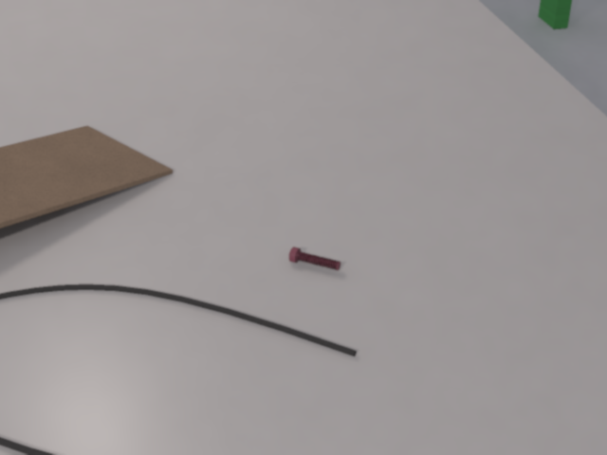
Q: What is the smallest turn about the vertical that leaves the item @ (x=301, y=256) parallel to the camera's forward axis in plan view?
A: about 67 degrees
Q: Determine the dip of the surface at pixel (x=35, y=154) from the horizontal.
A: about 8 degrees
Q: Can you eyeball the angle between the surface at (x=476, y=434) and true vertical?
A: about 90 degrees
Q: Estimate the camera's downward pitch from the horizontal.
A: about 34 degrees
